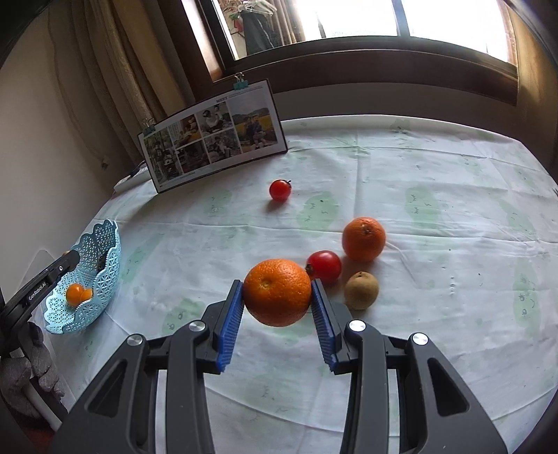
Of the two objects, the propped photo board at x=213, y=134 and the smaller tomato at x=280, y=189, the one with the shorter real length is the smaller tomato.
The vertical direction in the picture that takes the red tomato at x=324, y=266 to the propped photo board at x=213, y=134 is up.
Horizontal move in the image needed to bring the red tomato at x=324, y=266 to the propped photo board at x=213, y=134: left.
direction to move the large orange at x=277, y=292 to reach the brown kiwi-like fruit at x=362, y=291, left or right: right
